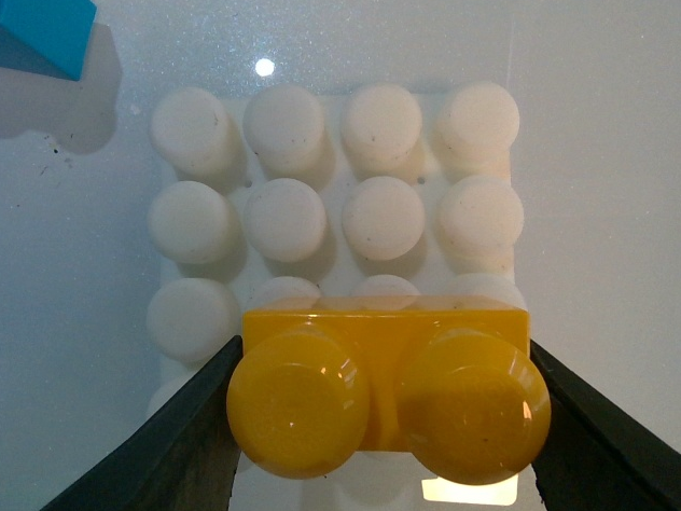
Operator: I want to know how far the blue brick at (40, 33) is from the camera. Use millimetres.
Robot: 143 millimetres
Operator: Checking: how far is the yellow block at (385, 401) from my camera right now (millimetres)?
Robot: 86 millimetres
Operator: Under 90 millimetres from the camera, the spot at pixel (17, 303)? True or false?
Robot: False
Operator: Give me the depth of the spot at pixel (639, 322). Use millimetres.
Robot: 156 millimetres
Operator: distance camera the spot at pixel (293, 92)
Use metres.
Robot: 0.141 metres
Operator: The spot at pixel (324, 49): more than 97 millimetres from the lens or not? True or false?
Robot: True
